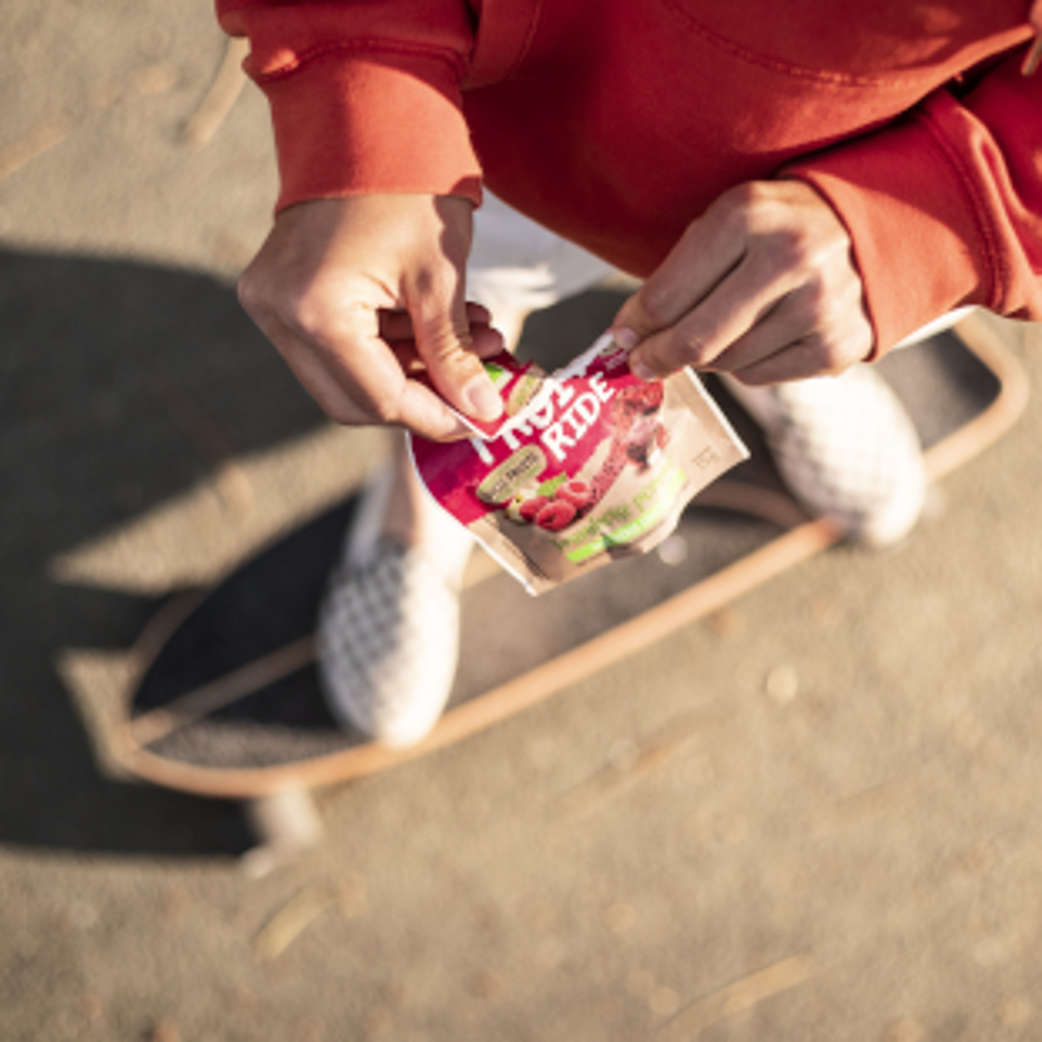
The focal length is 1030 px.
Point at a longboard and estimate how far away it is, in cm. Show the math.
Pixel: (551, 641)
Edges: (122, 762), (1026, 393)
Span in pixels = √((1026 − 122)² + (762 − 393)²) = 976 px
Physical span ≈ 77.7 cm
Distance = focal length × physical span / span in pixels = 1030 × 77.7 / 976 = 82.0 cm
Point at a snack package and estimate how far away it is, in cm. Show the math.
Pixel: (577, 464)
Edges: (437, 500), (728, 427)
Span in pixels = √((728 − 437)² + (500 − 427)²) = 300 px
Physical span ≈ 13.7 cm
Distance = focal length × physical span / span in pixels = 1030 × 13.7 / 300 = 47.0 cm
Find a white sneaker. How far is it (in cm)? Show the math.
Pixel: (393, 624)
Edges: (380, 742), (390, 467)
Span in pixels = √((390 − 380)² + (742 − 467)²) = 275 px
Physical span ≈ 20.7 cm
Distance = focal length × physical span / span in pixels = 1030 × 20.7 / 275 = 77.5 cm
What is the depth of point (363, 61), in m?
0.404
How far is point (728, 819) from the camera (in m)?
0.845
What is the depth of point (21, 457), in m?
0.848
